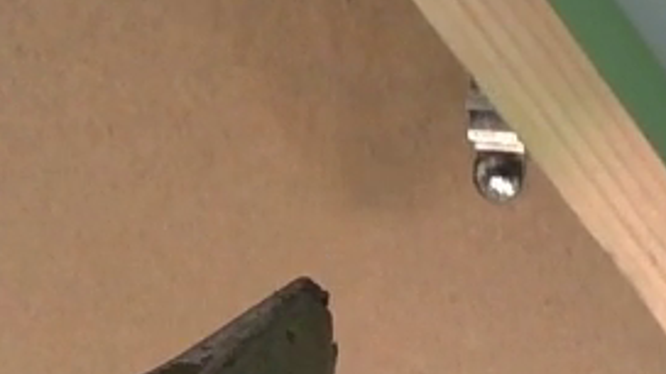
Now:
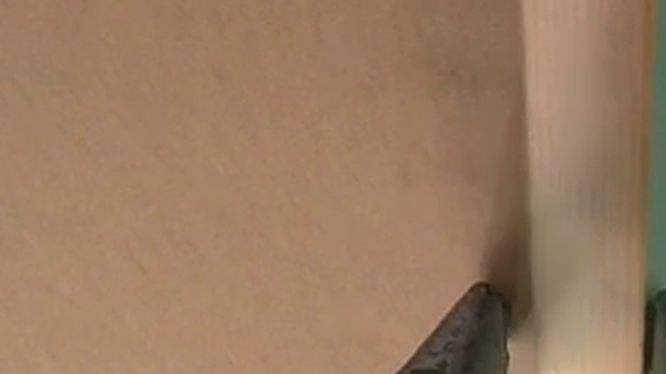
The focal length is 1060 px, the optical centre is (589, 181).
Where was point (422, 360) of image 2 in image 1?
on the gripper
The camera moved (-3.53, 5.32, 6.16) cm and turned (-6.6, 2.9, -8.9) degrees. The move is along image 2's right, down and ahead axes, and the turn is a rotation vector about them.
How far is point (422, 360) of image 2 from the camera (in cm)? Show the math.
In image 1: it moves with the camera, so can't triangulate
Estimated depth ≈ 11.1 cm
